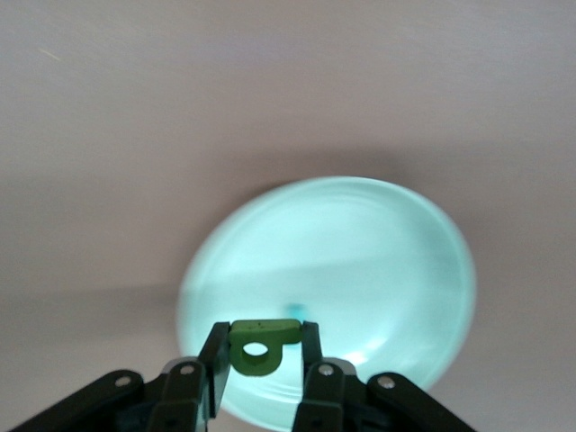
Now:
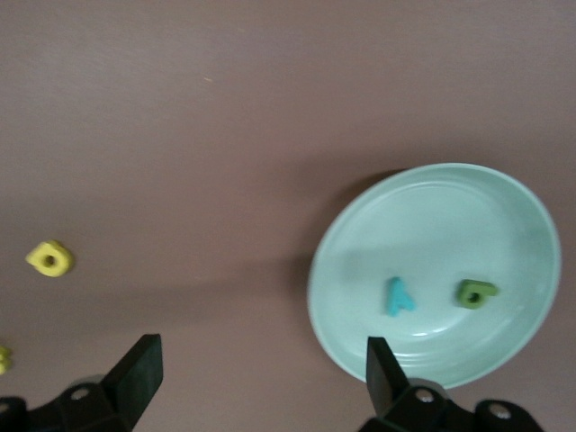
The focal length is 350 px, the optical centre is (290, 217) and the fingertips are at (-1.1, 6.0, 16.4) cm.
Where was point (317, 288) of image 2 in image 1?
[194, 319]
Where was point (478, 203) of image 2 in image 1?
[386, 224]
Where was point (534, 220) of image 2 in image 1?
[443, 245]
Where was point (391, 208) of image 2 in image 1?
[287, 225]
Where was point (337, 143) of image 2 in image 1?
[222, 145]
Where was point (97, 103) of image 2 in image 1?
out of view
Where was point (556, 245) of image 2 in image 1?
[466, 273]
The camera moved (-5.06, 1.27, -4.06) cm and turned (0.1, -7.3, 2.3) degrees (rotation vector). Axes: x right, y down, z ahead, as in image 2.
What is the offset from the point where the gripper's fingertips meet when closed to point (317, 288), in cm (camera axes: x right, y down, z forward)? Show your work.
Same point in image 1: (194, 319)
Lens distortion: small
Corrected for the turn = (194, 319) rotated by (-0.1, 7.3, -2.3) degrees = (245, 320)
Parallax in x = 245 - 317 = -72 px
Pixels from centre = 245 - 290 = -45 px
Depth = (focal length * move right - pixels from centre * move ahead) / parallax = (350 * (-5.06) - (-45) * (-4.06)) / (-72) = (-1771 - 182.7) / (-72) = -1953.7 / (-72) = 27.1 cm
Right of the camera = (x - centre x) * depth / focal length = (317 - 290) * 27.1 / 350 = 2.1 cm
Down from the camera = (y - centre y) * depth / focal length = (288 - 217) * 27.1 / 350 = 5.5 cm
Offset = (right, down, depth) - fingertips = (2.1, 5.5, 27.1) - (-1.1, 6.0, 16.4) = (3.2, -0.5, 10.7) cm
Between the fingers? no
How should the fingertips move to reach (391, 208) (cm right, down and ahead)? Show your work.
Same point in image 1: (287, 225)
Lens distortion: small
Corrected for the turn = (287, 225) rotated by (-0.1, 7.3, -2.3) degrees = (332, 225)
Parallax in x = 332 - 391 = -59 px
Pixels from centre = 332 - 290 = 42 px
Depth = (focal length * move right - pixels from centre * move ahead) / parallax = (350 * (-5.06) - 42 * (-4.06)) / (-59) = (-1771 - (-170.52)) / (-59) = -1600.48 / (-59) = 27.1 cm
Right of the camera = (x - centre x) * depth / focal length = (391 - 290) * 27.1 / 350 = 7.8 cm
Down from the camera = (y - centre y) * depth / focal length = (208 - 217) * 27.1 / 350 = -0.7 cm
Offset = (right, down, depth) - fingertips = (7.8, -0.7, 27.1) - (-1.1, 6.0, 16.4) = (8.9, -6.7, 10.7) cm
Between the fingers? no
